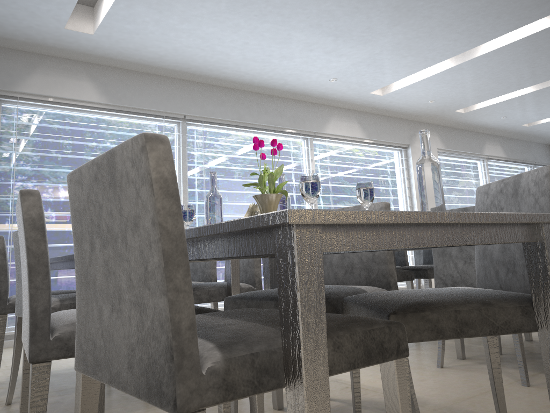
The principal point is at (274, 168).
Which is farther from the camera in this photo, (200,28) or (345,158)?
(345,158)

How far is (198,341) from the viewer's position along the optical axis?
0.72 meters

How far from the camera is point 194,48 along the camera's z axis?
171 inches

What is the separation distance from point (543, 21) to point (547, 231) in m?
4.08

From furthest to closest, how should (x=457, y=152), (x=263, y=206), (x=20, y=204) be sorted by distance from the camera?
(x=457, y=152) → (x=263, y=206) → (x=20, y=204)

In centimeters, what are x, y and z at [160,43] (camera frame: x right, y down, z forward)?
(-102, -111, 422)

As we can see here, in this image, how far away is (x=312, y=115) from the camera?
19.8ft

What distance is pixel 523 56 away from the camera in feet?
16.2

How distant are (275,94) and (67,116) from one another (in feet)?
7.68

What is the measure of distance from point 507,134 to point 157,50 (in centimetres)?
661

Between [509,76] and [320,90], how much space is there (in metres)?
2.20

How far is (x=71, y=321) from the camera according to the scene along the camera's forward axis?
3.60ft

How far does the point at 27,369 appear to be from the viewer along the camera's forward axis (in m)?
1.33

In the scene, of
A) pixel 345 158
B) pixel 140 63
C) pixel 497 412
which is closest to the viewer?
pixel 497 412

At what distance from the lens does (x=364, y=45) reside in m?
4.48

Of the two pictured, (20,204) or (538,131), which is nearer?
(20,204)

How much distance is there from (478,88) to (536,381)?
4.52m

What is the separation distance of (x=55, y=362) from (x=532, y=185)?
3005 mm

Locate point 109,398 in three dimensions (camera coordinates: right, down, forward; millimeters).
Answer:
(-736, 1022, 2115)

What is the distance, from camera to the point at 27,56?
13.8 ft

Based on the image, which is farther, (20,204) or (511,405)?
(511,405)

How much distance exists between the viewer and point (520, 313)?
1.04 metres

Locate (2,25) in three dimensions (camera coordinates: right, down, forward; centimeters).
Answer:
(-216, -114, 376)
